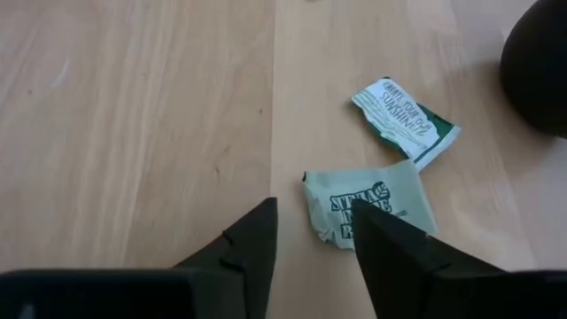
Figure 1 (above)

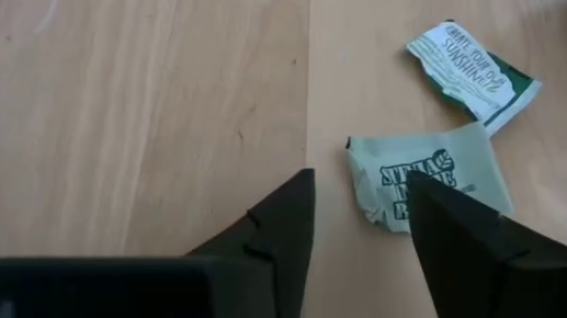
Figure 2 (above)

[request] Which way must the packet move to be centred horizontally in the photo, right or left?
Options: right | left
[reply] left
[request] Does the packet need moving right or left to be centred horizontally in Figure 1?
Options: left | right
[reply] left
